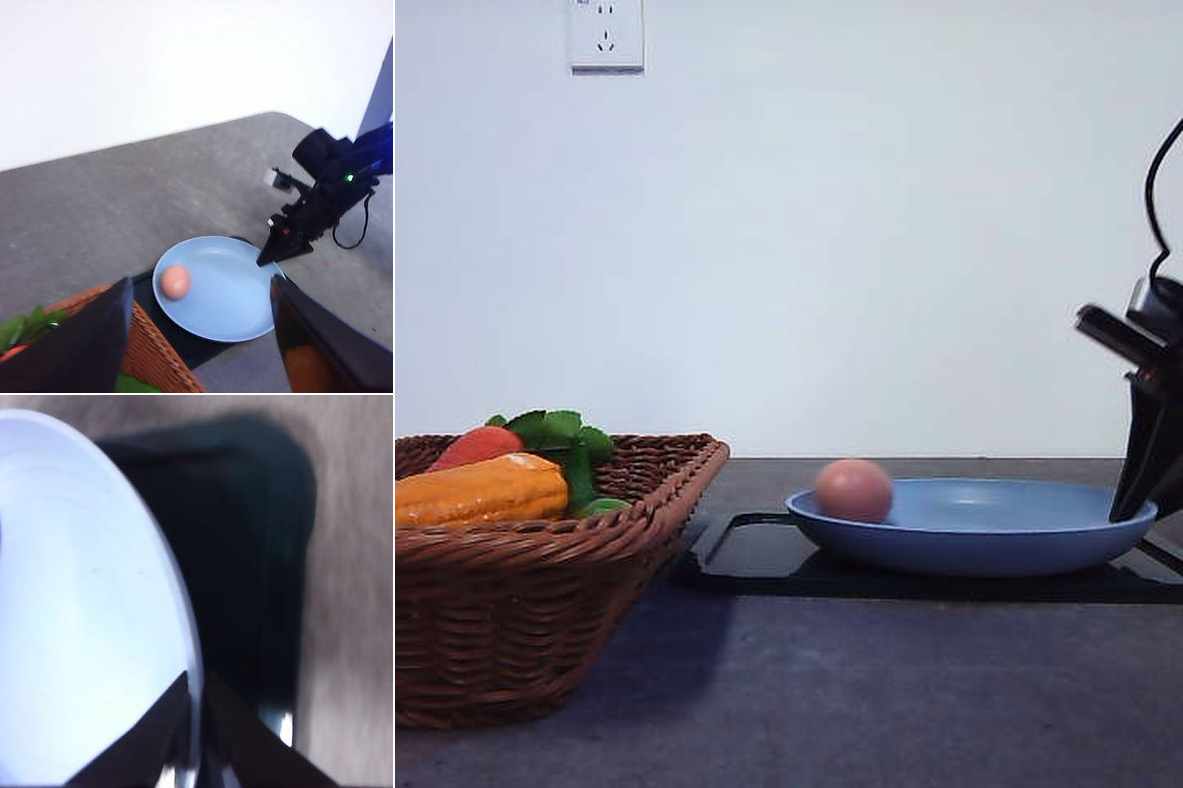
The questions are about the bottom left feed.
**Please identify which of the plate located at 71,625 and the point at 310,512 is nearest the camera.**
the point at 310,512

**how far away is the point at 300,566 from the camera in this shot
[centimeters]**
11.8 centimeters

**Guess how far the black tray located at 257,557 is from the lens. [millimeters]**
123 millimeters

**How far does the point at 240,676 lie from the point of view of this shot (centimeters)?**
13.2 centimeters

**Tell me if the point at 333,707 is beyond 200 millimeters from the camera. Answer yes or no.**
no

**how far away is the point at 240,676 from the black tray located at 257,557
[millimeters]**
41 millimeters

